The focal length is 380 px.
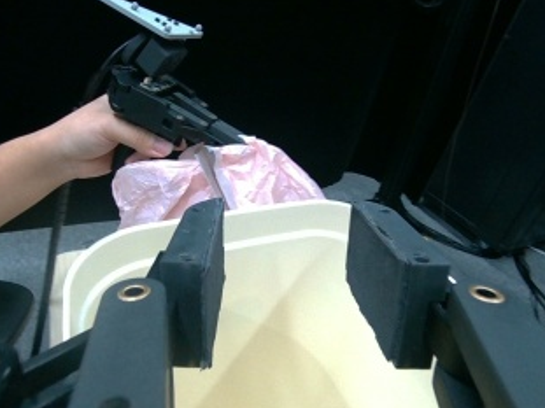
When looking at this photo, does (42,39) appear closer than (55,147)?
No

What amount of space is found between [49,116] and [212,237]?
1264mm

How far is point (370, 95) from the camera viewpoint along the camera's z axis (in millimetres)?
1691

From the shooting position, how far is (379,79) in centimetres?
166.1

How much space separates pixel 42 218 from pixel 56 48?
2.004 feet

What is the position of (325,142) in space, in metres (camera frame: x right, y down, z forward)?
(0.234, -0.276, 1.731)

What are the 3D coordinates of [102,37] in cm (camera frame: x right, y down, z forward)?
(-49.2, -48.2, 107.1)

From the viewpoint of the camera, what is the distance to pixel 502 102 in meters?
1.485

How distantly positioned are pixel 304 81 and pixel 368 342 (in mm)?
1373

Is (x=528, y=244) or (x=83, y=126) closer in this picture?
(x=83, y=126)

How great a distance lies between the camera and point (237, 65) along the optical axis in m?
1.323

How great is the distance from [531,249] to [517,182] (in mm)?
540

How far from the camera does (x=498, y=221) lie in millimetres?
1691

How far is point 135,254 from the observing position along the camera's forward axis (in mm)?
183

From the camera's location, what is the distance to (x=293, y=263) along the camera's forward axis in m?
0.239

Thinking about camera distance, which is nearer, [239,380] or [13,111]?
[239,380]

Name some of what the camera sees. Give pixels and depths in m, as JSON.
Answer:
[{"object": "bag", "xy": [260, 175], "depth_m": 0.340}]

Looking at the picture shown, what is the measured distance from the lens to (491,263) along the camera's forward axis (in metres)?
1.773
